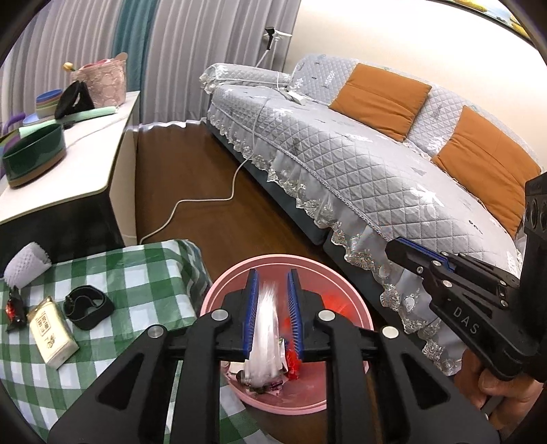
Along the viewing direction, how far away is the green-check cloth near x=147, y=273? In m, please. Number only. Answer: 0.222
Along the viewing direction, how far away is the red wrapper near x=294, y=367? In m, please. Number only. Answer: 0.378
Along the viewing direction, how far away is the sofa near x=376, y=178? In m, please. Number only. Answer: 0.450
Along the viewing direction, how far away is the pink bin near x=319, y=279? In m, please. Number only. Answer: 0.348
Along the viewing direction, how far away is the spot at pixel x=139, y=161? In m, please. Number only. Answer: 1.023
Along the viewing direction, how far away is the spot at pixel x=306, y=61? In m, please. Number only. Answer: 1.337
